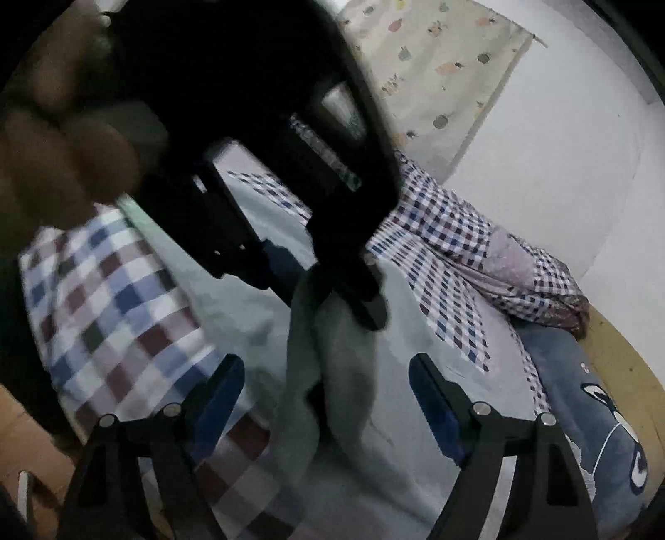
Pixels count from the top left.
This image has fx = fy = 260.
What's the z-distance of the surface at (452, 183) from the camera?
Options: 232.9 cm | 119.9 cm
119.9 cm
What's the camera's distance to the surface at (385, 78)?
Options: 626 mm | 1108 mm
1108 mm
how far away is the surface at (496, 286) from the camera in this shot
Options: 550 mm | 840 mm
840 mm
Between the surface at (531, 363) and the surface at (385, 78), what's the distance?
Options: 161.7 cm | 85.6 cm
161.7 cm
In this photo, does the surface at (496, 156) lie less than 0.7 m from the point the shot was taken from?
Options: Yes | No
No
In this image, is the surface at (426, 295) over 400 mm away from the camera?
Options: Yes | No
Yes
